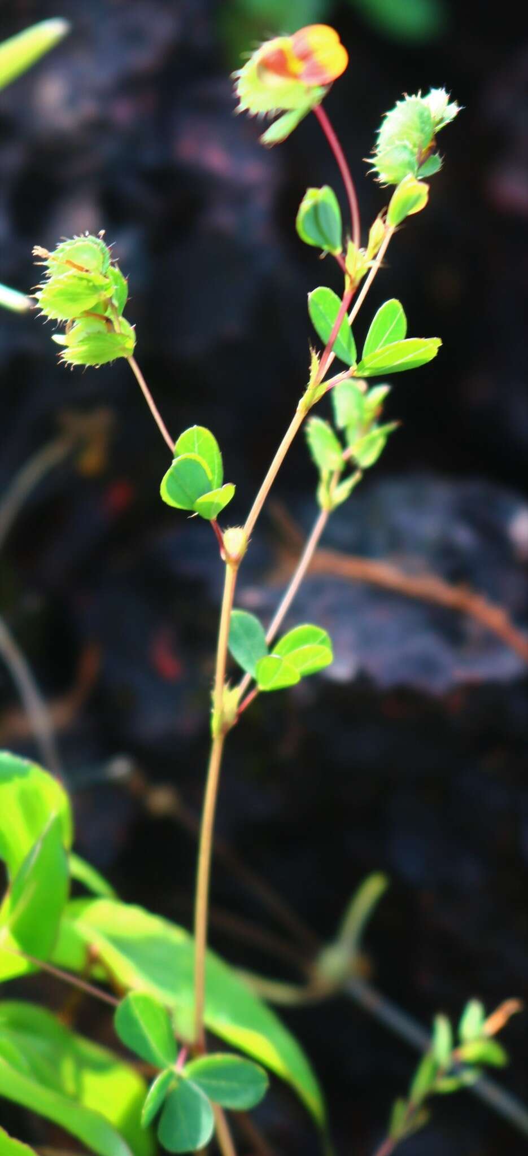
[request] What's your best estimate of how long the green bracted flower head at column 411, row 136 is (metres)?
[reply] 0.014
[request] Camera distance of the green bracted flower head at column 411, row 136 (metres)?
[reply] 0.159
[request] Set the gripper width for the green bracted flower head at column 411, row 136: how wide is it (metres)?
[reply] 0.008
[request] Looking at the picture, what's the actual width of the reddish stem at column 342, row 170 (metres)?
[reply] 0.001
